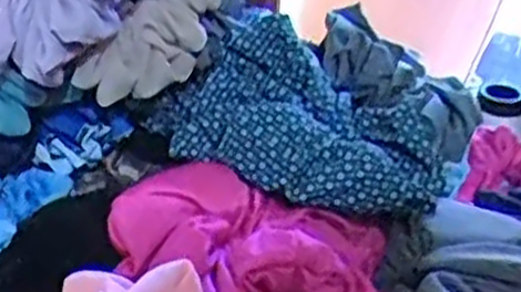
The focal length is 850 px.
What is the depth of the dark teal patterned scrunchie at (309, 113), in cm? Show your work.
Edges: (177, 94), (440, 194)
Physical size ≈ 14.2 cm
Size in pixels = √((440 − 177)² + (194 − 94)²) = 281 px
Depth = focal length × physical size / size in pixels = 850 × 14.2 / 281 = 43.0 cm
